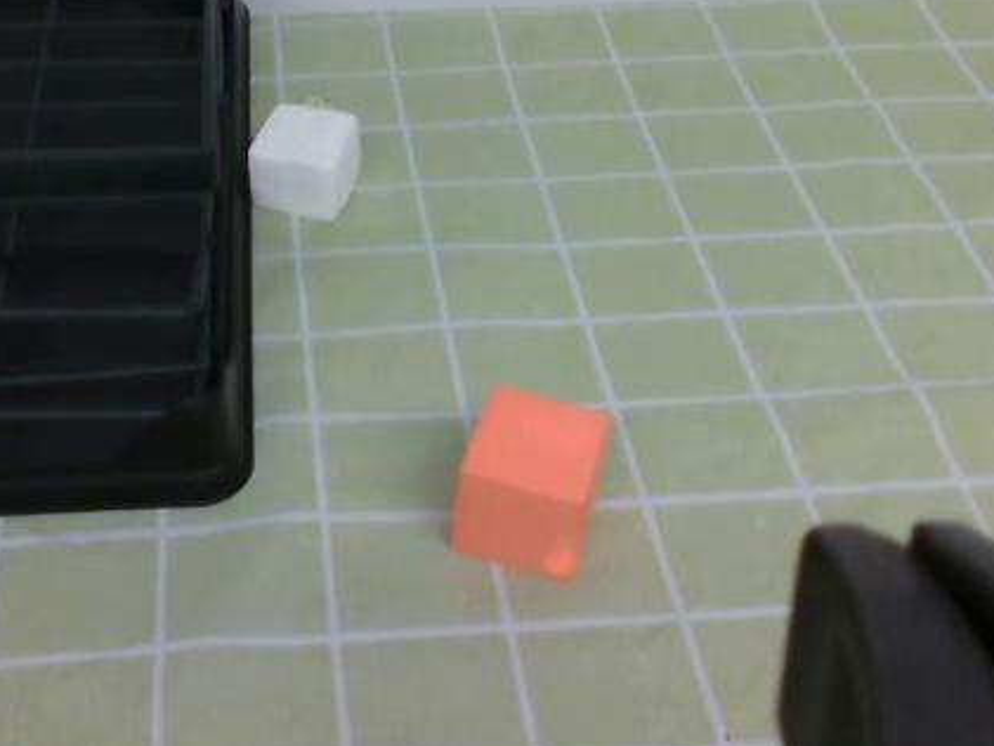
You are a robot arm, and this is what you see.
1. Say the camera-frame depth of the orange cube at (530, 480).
The orange cube at (530, 480) sits about 38.5cm away.
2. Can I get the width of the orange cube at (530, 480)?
roughly 3.5cm
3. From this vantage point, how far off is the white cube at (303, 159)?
Estimated at 50.6cm.
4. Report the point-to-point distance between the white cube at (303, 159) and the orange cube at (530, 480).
roughly 16.5cm
